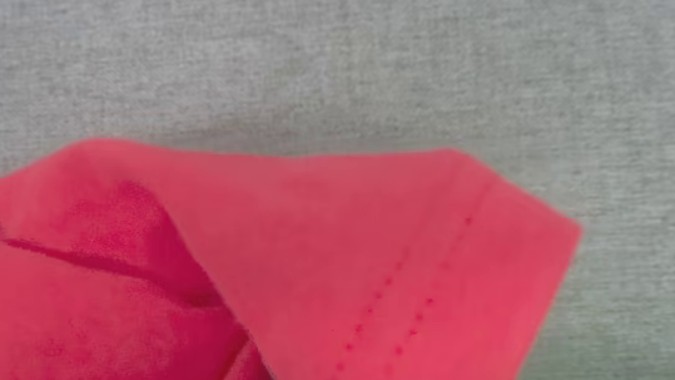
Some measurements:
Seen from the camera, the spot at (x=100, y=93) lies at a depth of 15.6 centimetres.
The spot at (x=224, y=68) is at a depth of 15.5 centimetres.
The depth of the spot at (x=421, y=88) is 14.9 centimetres.
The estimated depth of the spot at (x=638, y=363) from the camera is 12.9 centimetres.
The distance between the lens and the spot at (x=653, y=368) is 12.8 centimetres.
